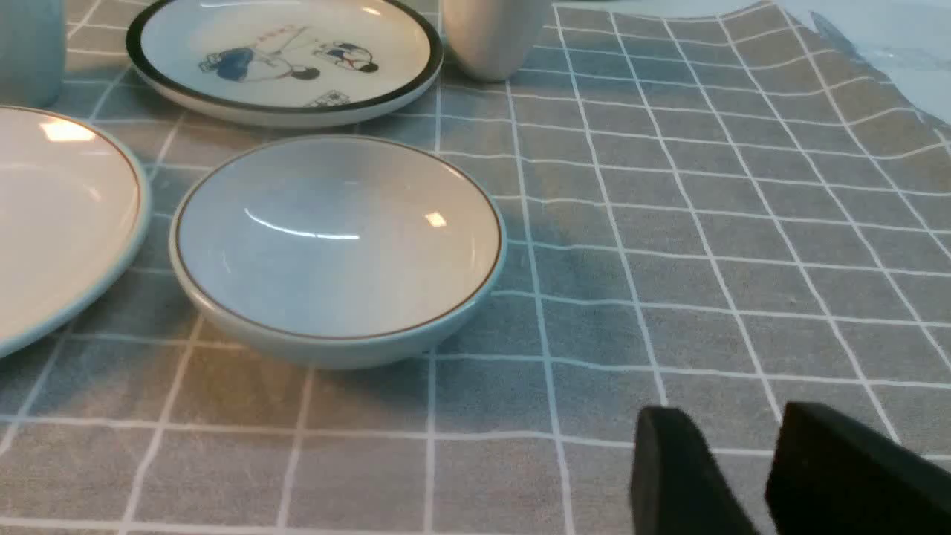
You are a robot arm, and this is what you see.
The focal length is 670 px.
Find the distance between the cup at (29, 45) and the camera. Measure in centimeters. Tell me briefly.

Measured from the camera, the cup at (29, 45) is 36.0cm away.

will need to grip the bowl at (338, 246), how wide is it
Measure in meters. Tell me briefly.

Side to side, the width of the bowl at (338, 246) is about 0.130m.

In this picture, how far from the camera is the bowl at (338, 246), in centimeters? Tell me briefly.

The distance from the camera to the bowl at (338, 246) is 31.5cm.

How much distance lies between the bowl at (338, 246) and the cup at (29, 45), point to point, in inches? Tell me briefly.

Between the bowl at (338, 246) and the cup at (29, 45), the distance is 8.3in.

